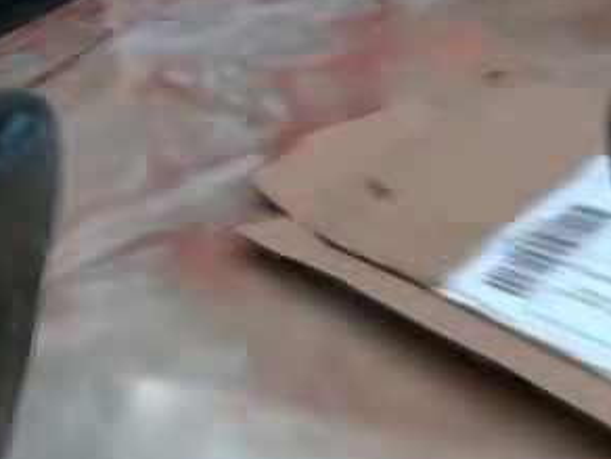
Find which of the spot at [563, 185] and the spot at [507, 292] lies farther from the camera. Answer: the spot at [563, 185]
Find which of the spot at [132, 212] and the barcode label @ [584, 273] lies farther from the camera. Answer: the spot at [132, 212]
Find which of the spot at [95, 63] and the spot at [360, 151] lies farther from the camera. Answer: the spot at [95, 63]
